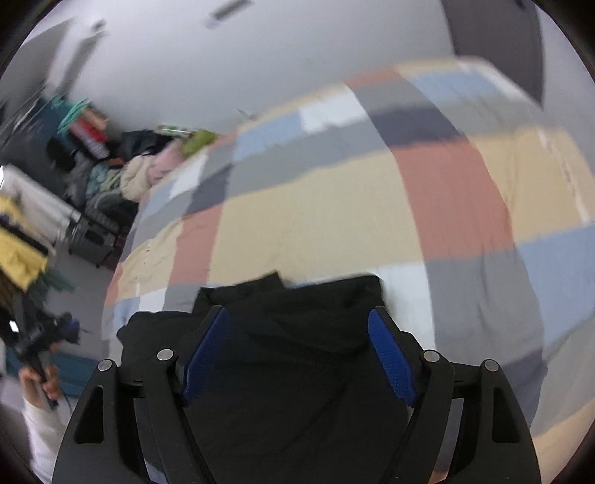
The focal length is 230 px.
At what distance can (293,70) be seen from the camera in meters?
1.269

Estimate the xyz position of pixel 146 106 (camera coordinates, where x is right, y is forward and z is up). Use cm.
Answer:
(-124.9, 134.0, 119.4)

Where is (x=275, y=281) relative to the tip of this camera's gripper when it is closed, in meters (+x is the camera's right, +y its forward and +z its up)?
(-0.033, 0.231, -0.015)

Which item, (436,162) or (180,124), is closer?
(436,162)

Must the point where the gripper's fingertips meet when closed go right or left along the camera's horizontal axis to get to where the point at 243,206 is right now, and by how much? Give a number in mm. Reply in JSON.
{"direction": "left", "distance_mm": 132}

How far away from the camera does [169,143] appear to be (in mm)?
1561

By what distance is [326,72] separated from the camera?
50.05 inches

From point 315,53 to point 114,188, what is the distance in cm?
194.2

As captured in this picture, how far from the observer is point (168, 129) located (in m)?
1.559

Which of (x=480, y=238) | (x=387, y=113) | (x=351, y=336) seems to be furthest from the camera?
(x=387, y=113)

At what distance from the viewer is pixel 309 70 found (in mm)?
1269

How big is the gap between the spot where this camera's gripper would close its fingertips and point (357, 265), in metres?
0.240

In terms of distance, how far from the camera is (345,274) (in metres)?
0.352

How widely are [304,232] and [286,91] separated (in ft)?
4.990

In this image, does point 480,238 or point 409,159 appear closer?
point 480,238

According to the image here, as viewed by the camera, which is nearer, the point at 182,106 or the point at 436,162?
the point at 436,162

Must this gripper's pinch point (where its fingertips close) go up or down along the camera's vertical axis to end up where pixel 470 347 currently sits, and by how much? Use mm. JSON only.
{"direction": "down", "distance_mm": 91}

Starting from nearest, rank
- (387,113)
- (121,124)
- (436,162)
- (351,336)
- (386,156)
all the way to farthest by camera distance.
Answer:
1. (351,336)
2. (436,162)
3. (386,156)
4. (387,113)
5. (121,124)

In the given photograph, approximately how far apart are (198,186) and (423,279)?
74.1 cm

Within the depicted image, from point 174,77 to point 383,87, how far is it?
159.4cm

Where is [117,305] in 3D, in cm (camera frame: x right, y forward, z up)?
(-73.6, 71.4, -23.4)

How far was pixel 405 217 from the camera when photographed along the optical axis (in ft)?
1.114

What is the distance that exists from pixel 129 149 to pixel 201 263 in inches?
66.85

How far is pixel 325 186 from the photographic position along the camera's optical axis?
0.451 m

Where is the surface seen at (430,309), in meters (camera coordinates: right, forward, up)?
(0.184, 0.265, -0.083)

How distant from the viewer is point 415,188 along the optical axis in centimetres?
34.8

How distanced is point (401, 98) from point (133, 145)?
197.2 cm
